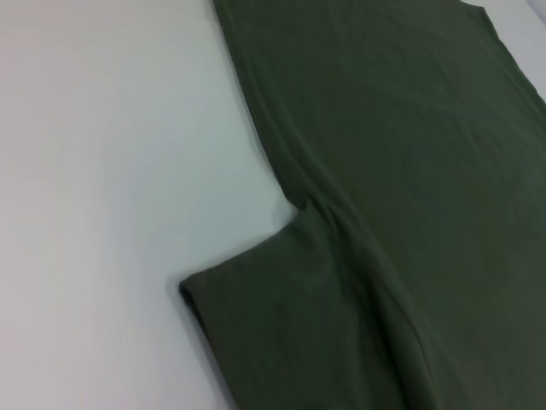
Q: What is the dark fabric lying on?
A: A pale, plain surface
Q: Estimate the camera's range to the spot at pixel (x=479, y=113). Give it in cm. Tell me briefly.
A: Roughly 54.0 centimetres.
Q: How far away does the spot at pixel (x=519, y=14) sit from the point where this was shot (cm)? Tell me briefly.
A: Around 95.4 centimetres.
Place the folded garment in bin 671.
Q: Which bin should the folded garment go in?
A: Bin 671
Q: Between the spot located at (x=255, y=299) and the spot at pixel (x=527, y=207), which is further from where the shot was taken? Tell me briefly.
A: I'd go with the spot at pixel (x=527, y=207).
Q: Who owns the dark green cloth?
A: The photo can't tell who owns it.
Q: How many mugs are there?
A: None
